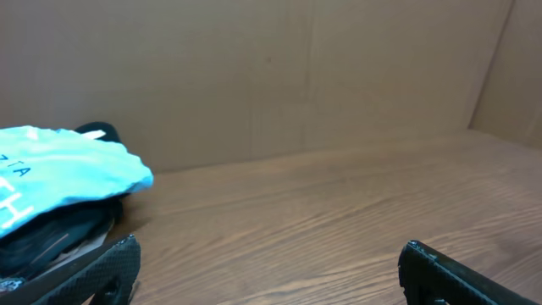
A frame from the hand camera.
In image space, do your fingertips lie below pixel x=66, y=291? No.
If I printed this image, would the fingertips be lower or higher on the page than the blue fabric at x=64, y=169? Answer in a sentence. In the image, the fingertips appear lower than the blue fabric at x=64, y=169.
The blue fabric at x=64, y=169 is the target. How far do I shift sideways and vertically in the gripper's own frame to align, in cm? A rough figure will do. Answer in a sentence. It's 27 cm to the left and 10 cm down in the gripper's frame.
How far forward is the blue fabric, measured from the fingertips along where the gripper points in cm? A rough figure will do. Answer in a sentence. It's 24 cm.
